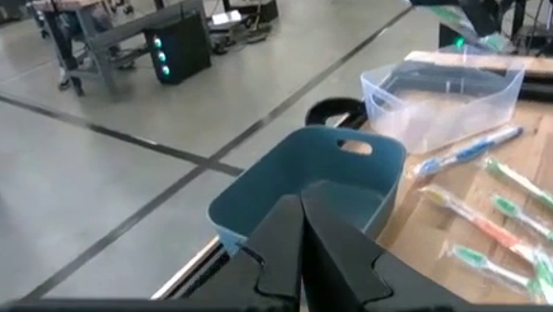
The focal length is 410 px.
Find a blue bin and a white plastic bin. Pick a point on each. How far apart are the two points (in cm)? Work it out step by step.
Blue bin: at (352, 178), depth: about 51.3 cm
White plastic bin: at (426, 94), depth: about 70.7 cm
Difference across the image: about 21.4 cm
Depth difference = 70.7 - 51.3 = 19.4 cm
Total distance = sqrt(difference across the image^2 + depth difference^2) = sqrt(21.4^2 + 19.4^2) = 28.9 cm
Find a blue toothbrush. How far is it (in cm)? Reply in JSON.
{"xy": [510, 133], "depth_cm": 55.3}
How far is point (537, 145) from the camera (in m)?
0.53
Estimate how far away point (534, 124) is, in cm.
57.5
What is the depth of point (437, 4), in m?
0.50
